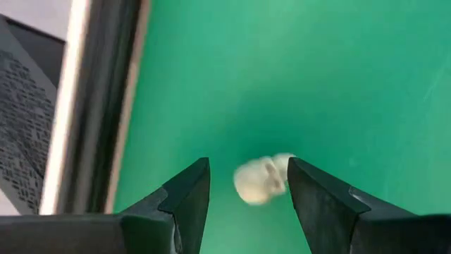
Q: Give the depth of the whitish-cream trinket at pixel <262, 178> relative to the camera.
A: ~0.11 m
